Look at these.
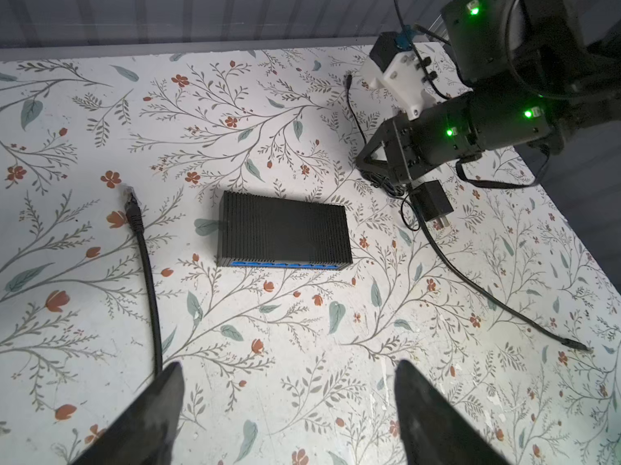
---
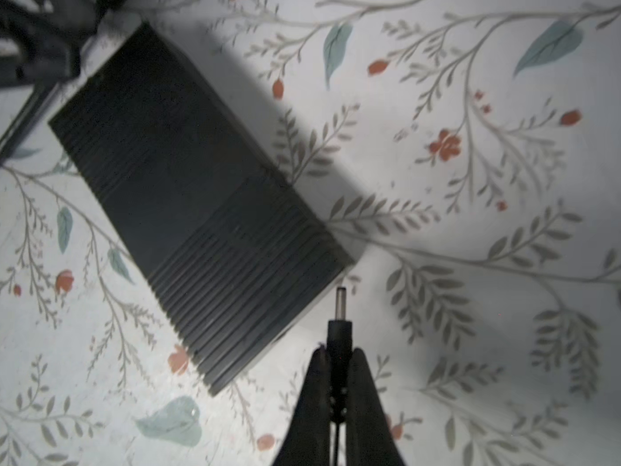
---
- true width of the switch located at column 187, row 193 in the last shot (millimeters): 66
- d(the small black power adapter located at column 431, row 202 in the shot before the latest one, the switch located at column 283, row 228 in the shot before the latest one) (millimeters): 232
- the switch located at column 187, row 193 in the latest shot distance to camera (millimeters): 122
